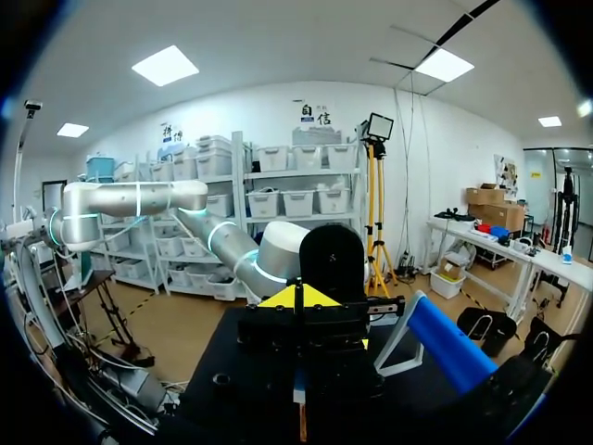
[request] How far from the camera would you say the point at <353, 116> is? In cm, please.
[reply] Approximately 218.2 centimetres.
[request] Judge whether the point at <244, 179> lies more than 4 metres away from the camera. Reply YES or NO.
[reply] NO.
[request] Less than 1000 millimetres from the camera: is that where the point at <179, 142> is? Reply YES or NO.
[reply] NO.
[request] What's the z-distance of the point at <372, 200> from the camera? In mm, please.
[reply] Roughly 1641 millimetres.
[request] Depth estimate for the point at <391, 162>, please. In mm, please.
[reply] Estimated at 2268 millimetres.
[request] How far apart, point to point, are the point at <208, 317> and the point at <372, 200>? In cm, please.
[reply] It's about 196.0 centimetres.
